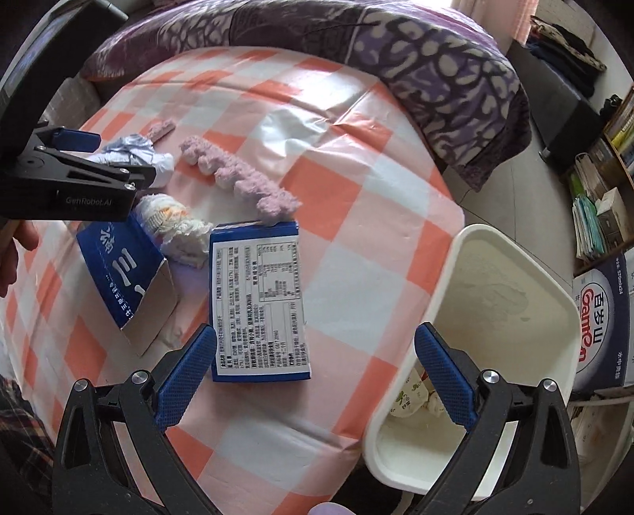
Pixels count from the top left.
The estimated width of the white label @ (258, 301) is 5.0 centimetres.
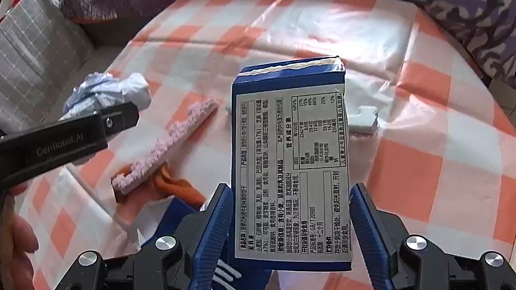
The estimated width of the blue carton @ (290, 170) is 5.1 centimetres.
